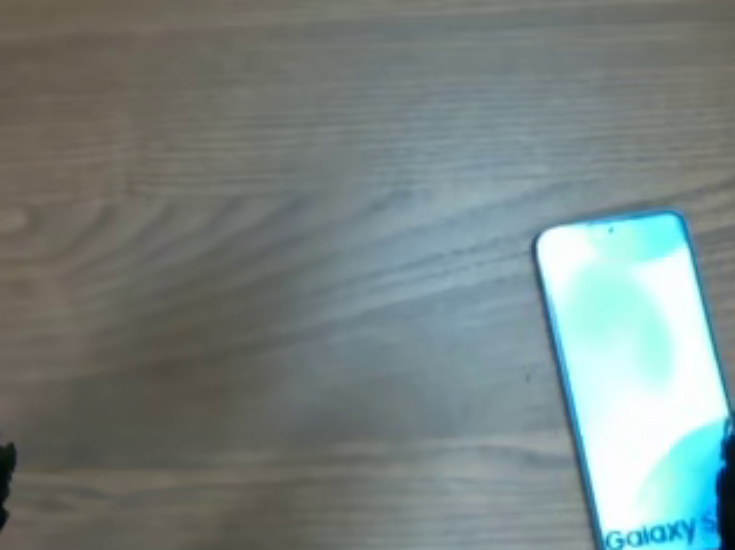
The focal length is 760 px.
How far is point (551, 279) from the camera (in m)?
0.37
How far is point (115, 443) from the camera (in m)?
0.35
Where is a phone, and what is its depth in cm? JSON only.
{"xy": [628, 310], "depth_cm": 36.4}
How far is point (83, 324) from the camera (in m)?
0.36
